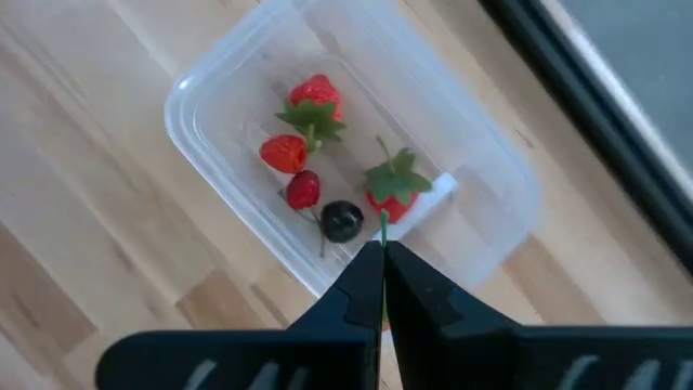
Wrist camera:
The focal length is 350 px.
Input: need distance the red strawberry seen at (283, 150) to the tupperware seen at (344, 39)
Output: 0.087m
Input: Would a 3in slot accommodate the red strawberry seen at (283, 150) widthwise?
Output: yes
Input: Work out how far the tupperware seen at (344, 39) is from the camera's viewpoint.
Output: 0.233m
